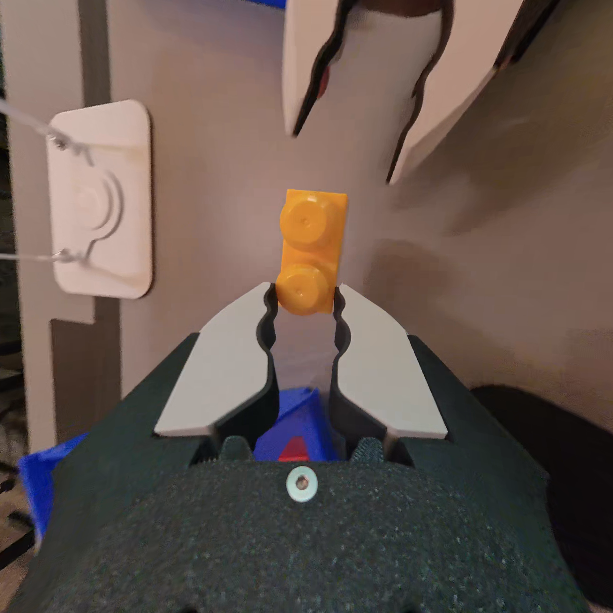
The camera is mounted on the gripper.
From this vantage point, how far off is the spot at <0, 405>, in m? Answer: 1.653 meters
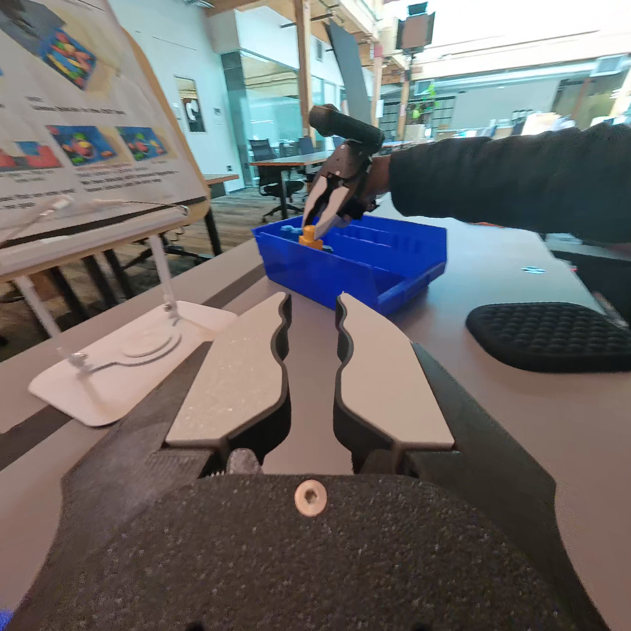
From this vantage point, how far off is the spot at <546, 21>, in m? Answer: 4.397 meters
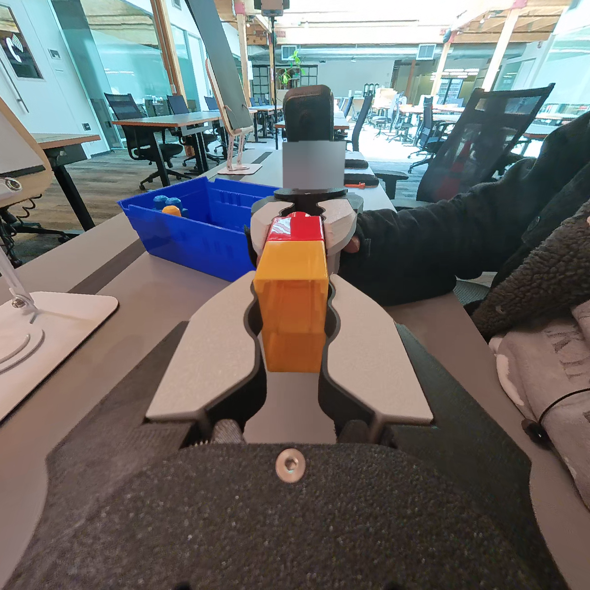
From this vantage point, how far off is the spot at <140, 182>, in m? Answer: 3.300 meters
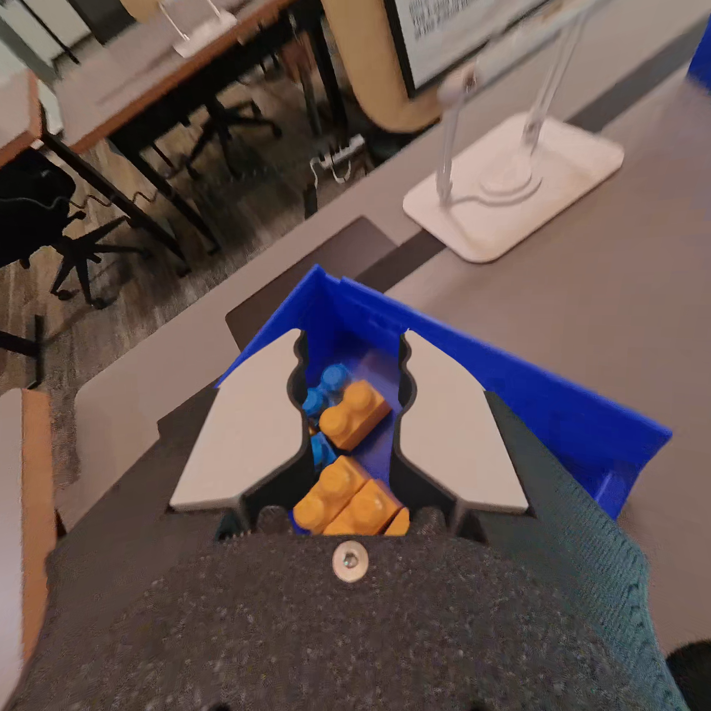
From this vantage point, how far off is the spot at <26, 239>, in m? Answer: 1.432 meters
